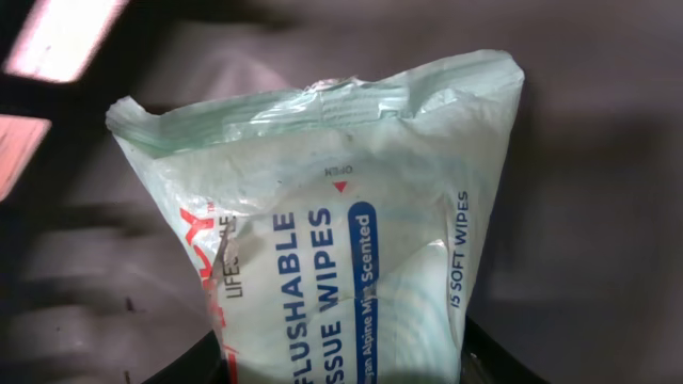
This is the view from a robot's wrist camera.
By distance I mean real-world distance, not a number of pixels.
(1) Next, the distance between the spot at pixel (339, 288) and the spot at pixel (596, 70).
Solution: Approx. 3.1 in
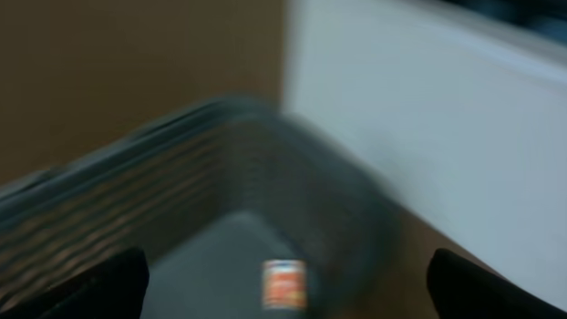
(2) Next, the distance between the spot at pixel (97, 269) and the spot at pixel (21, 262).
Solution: Approx. 14.5 in
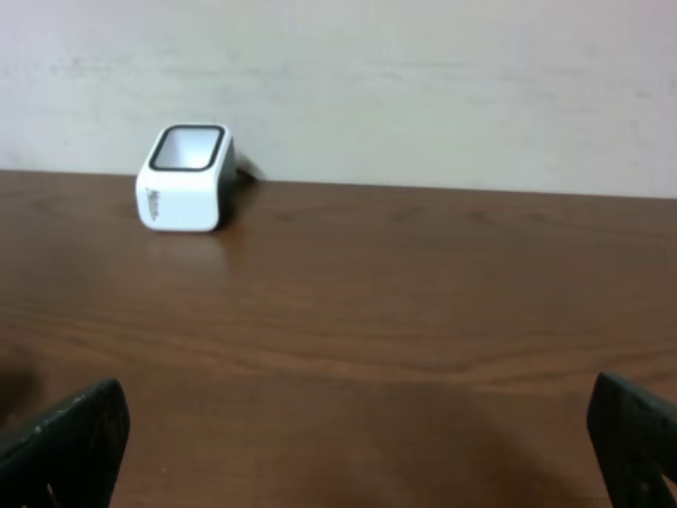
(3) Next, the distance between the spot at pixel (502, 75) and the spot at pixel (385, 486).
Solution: Approx. 17.9 in
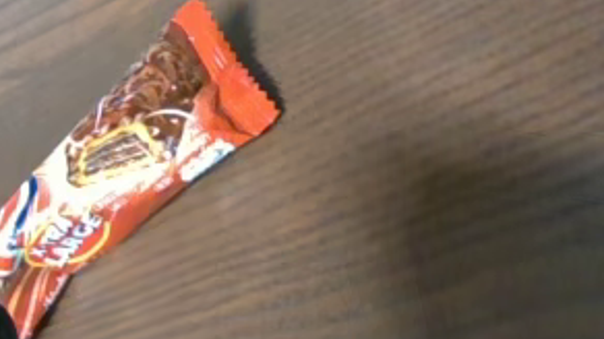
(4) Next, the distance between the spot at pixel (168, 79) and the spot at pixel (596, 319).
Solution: Approx. 5.5 in
